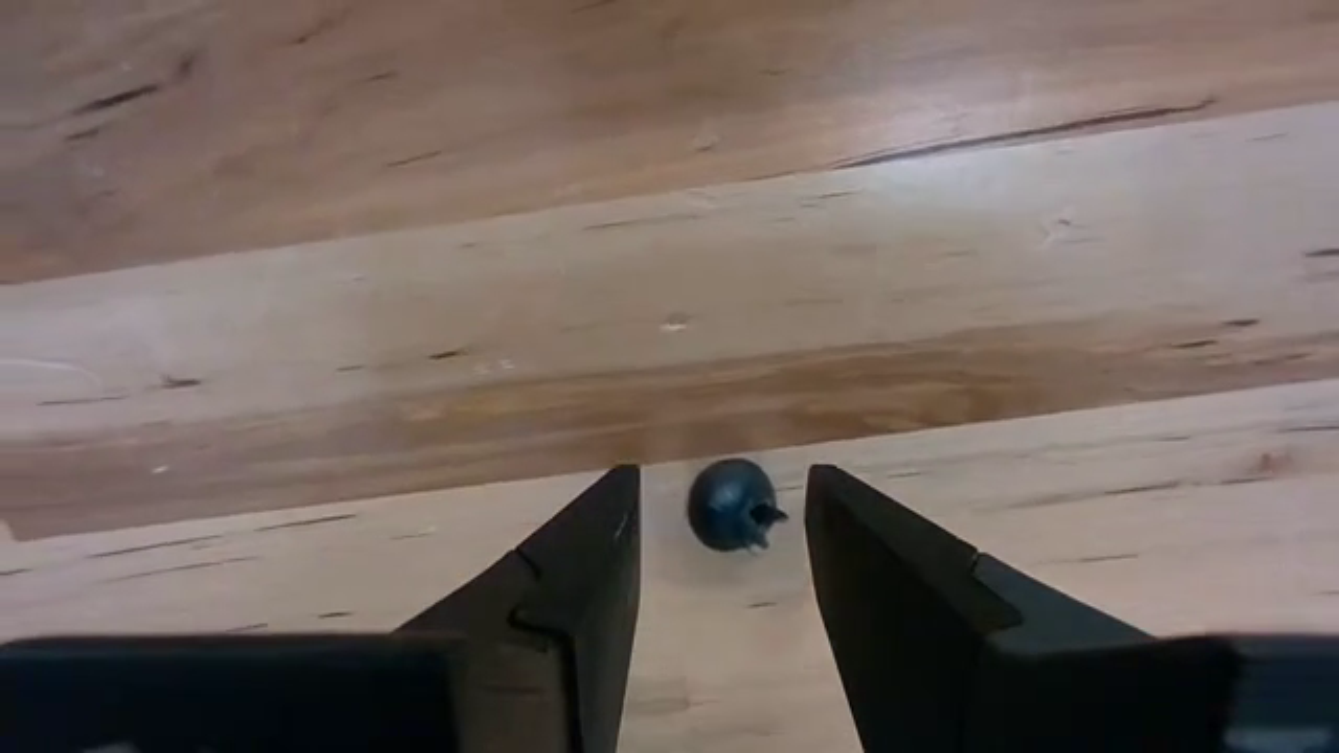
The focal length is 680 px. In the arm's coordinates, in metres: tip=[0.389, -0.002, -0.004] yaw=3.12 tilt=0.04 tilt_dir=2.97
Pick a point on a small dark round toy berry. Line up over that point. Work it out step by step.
Small dark round toy berry: at (733, 494)
Going straight down, the gripper lands at: (733, 486)
Gap right in the image ≈ -0.001 m
Gap up in the image ≈ -0.001 m
Image right, in the arm's axes = (cos(yaw), sin(yaw)) = (cos(3.12), sin(3.12)) = (-1.000, 0.022)
Image up, in the arm's axes = (-sin(yaw), cos(yaw)) = (-0.022, -1.000)
Move = gap right × image right + gap up × image up = -0.001 × (-1.000, 0.022) + (-0.001) × (-0.022, -1.000) = (0.001, 0.001) m
New position = tip + move = (0.389, -0.002) + (0.001, 0.001) = (0.390, -0.001) m
Length of the move = √(0.001² + 0.001²) = 0.001 m
Already lined up (within 0.02 m)? 0.001 < 0.02, so yes
